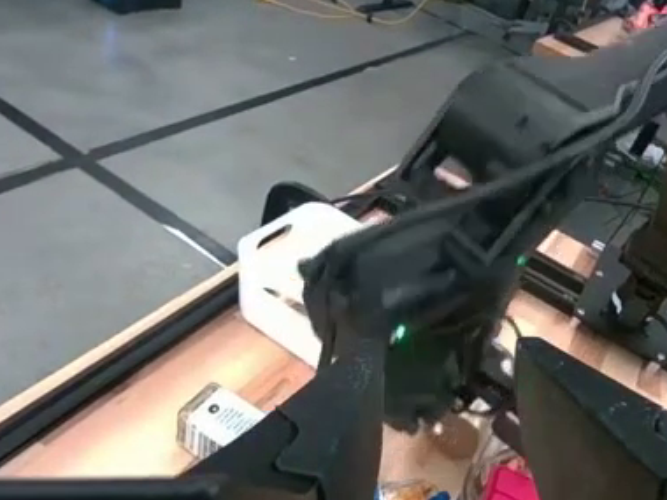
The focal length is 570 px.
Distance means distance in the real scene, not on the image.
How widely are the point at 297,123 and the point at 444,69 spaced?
1.650 metres

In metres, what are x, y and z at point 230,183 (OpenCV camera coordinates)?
(-0.401, -0.266, 2.350)

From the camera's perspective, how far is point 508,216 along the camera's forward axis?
262 mm

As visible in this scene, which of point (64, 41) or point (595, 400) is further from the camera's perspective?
point (64, 41)

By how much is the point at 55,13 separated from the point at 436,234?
3.667 meters

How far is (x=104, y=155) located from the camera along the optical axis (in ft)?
7.652

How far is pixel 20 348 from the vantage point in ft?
5.082

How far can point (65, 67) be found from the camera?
284.1 centimetres

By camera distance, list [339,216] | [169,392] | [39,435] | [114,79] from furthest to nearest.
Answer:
[114,79], [339,216], [169,392], [39,435]

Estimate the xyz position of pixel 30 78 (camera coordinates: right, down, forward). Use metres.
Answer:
(-1.322, -0.758, 2.697)

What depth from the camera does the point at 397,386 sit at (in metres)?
0.318

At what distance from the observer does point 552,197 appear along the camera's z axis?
26.1cm

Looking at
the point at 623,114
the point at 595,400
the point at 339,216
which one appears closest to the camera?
the point at 595,400

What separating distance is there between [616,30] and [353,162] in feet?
4.075

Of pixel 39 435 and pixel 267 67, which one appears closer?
pixel 39 435

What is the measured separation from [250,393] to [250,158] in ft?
6.864

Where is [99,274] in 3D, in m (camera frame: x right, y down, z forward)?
(-0.700, 0.075, 1.812)

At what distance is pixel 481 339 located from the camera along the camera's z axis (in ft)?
1.093

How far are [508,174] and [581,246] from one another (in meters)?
0.648

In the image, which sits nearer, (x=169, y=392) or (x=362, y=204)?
(x=169, y=392)

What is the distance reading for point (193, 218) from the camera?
211.6 centimetres

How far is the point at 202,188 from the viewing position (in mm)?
2278

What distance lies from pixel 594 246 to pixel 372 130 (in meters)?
2.256
